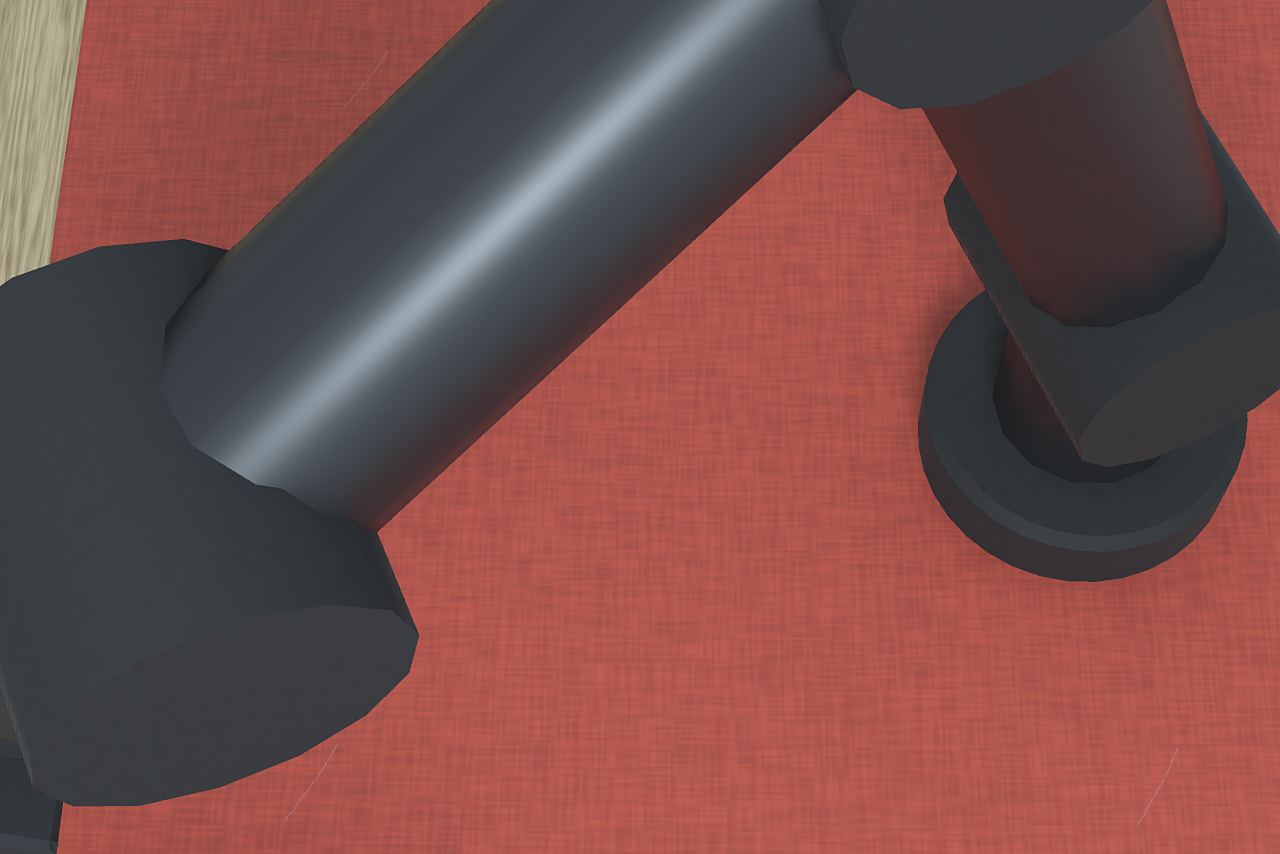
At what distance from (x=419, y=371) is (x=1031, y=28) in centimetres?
14.3

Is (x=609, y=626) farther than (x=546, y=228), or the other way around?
(x=609, y=626)

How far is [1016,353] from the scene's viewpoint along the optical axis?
0.76 meters

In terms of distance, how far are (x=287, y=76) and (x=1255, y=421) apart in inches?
15.37

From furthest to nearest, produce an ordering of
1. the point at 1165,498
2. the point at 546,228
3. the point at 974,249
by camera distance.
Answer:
the point at 1165,498
the point at 974,249
the point at 546,228

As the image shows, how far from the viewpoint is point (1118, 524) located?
2.560 ft

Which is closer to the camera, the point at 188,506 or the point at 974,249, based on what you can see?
the point at 188,506

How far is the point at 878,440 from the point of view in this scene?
2.737 ft

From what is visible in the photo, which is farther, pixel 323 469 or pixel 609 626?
pixel 609 626

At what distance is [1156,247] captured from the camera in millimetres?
632

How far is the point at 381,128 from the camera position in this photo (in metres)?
0.47

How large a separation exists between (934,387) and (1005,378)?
0.04 m

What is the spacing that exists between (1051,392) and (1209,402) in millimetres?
51

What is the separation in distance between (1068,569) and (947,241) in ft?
0.47

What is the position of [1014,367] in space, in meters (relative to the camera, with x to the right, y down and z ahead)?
(0.123, -0.020, 0.761)

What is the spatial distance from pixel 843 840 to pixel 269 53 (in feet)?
1.25

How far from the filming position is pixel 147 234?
0.88 meters

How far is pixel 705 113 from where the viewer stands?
0.46m

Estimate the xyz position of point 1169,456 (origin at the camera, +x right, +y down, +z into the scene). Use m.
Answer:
(0.180, 0.010, 0.791)

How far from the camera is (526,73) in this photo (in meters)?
0.46

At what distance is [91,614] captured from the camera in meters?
0.46

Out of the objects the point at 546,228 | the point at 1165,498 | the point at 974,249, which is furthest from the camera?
the point at 1165,498

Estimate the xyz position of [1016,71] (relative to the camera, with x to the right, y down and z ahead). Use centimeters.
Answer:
(7.9, -7.4, 48.7)
